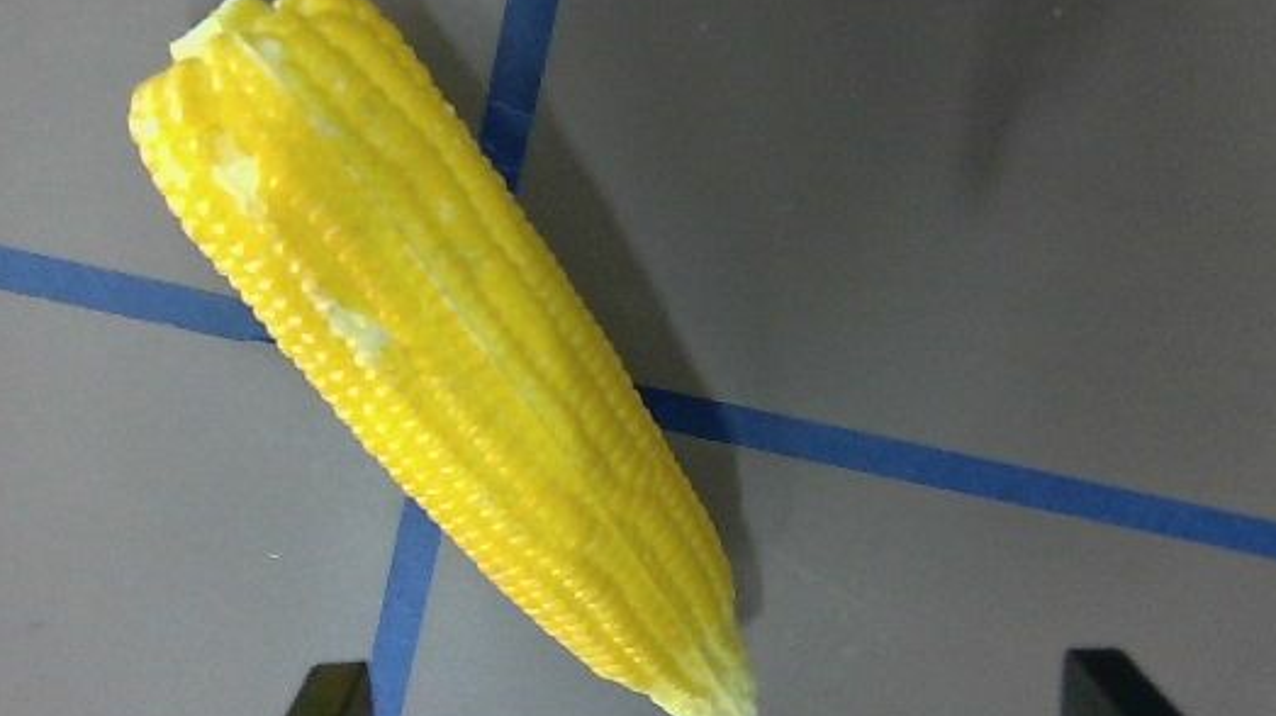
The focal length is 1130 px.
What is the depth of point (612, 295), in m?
0.247
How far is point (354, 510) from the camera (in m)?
0.263
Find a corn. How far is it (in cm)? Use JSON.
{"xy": [303, 144], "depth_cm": 18.5}
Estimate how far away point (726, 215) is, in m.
0.241
